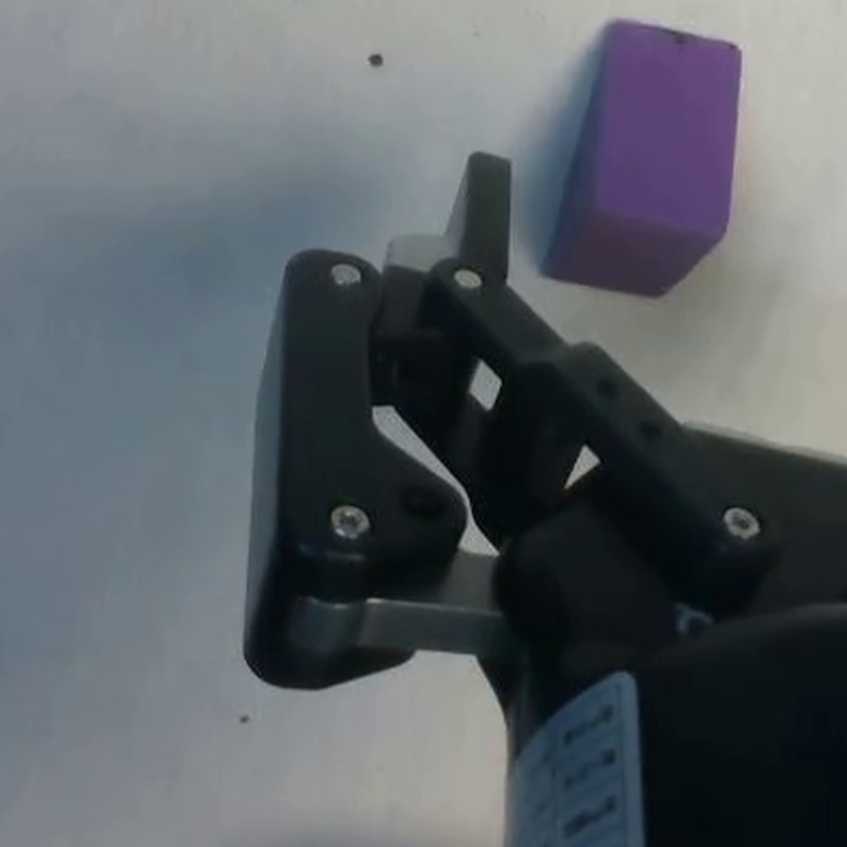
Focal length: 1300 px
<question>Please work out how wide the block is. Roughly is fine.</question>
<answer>3 centimetres</answer>
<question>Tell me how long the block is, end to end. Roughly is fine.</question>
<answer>6 centimetres</answer>
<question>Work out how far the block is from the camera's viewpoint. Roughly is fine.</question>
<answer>26 centimetres</answer>
